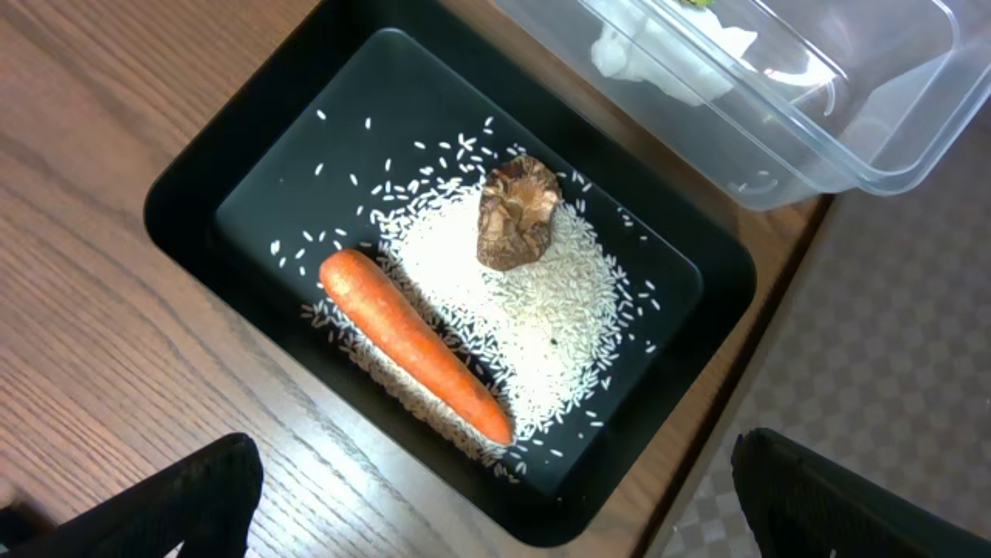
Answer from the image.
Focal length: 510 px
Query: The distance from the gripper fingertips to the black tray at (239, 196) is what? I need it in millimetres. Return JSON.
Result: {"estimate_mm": 252}
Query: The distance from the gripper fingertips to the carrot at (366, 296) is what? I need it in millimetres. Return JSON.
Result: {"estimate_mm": 173}
